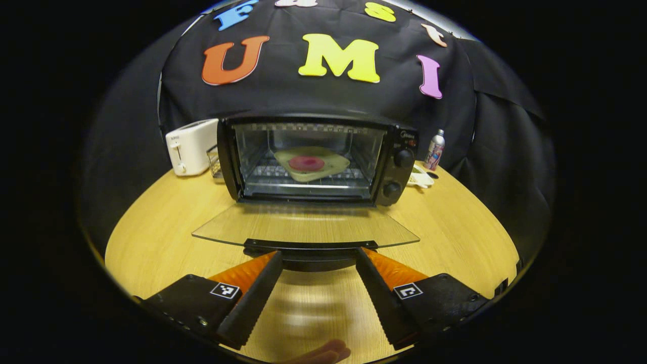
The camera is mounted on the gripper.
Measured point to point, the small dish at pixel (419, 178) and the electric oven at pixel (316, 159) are 31.1 cm apart.
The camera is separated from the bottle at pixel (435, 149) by 47.3 cm.
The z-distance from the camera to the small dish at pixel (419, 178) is 41.8 cm.
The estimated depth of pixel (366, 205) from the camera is 29.7 cm.
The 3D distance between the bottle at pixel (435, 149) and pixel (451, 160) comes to 33.9 cm.
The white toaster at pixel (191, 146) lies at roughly 31.6 cm from the camera.
